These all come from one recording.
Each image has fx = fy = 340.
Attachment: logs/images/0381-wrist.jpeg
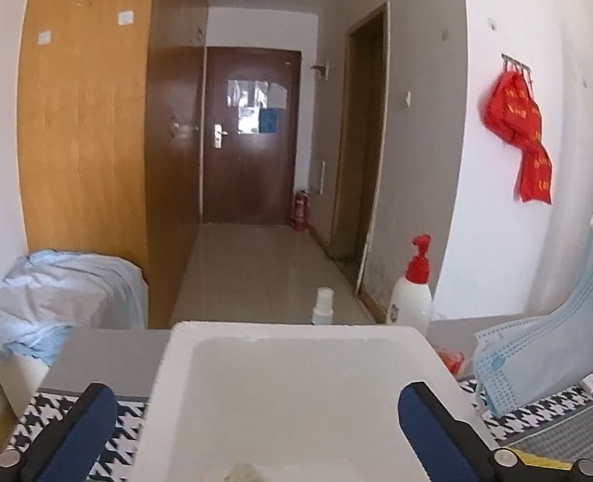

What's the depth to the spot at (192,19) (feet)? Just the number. 7
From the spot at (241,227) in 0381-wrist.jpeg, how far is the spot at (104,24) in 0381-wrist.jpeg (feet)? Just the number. 10
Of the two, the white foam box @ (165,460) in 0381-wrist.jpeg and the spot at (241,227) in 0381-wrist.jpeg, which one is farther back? spot at (241,227) in 0381-wrist.jpeg
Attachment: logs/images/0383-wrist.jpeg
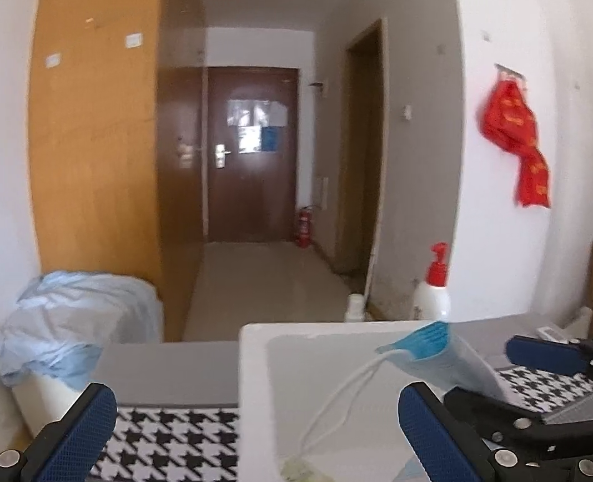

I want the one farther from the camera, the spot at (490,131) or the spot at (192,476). spot at (490,131)
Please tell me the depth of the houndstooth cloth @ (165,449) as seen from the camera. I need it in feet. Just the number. 1
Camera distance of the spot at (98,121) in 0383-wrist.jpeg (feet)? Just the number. 4
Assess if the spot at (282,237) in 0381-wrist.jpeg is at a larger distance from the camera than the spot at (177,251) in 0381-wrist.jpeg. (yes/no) yes
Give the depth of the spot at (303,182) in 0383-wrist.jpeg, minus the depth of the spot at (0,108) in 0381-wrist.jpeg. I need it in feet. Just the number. 10
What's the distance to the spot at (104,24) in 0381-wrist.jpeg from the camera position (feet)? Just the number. 3
